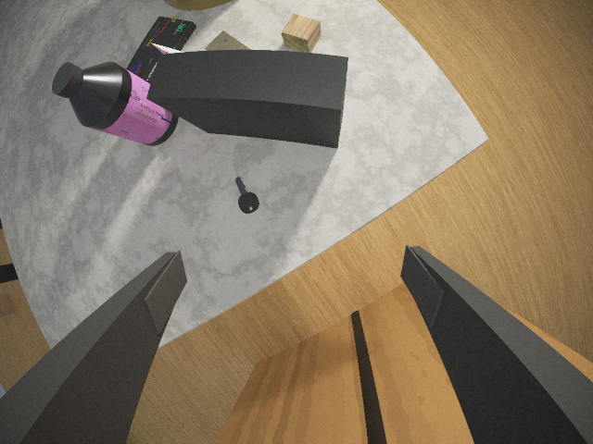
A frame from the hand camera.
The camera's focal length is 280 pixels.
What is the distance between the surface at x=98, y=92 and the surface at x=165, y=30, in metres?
0.182
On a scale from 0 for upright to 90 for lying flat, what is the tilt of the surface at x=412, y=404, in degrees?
0
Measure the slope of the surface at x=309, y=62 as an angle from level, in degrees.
0
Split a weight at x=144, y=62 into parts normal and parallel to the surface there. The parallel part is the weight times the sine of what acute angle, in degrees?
0
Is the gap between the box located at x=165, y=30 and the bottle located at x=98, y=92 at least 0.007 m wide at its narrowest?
Yes.
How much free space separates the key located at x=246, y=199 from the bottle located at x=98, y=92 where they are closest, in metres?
0.106
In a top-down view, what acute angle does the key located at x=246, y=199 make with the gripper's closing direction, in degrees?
67
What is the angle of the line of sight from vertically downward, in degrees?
8
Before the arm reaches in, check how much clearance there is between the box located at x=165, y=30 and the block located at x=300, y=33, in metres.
0.136
